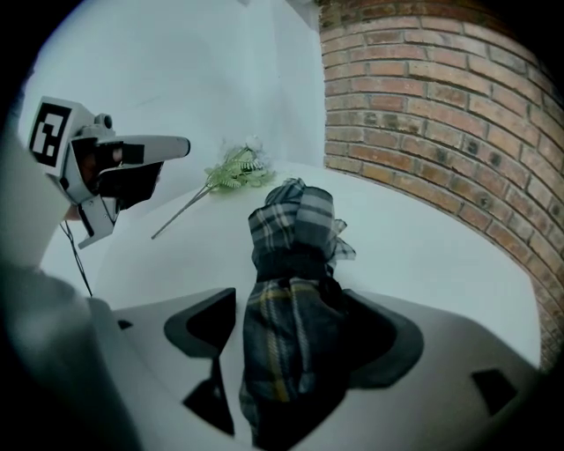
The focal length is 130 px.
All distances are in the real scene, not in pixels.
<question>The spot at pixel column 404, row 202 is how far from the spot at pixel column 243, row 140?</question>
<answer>Roughly 53.4 cm</answer>
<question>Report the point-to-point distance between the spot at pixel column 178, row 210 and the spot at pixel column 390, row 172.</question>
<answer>Roughly 61.7 cm</answer>
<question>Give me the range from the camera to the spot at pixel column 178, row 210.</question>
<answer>Roughly 24.8 cm</answer>
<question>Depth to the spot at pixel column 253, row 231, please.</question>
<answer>Roughly 11.3 cm</answer>
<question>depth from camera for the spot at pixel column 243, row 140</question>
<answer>Roughly 43.9 cm</answer>
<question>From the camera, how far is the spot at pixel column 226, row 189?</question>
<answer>Roughly 28.8 cm</answer>
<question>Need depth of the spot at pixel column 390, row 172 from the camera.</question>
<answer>Roughly 35.9 cm</answer>
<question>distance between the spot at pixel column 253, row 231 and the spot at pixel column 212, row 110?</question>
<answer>Roughly 48.8 cm</answer>
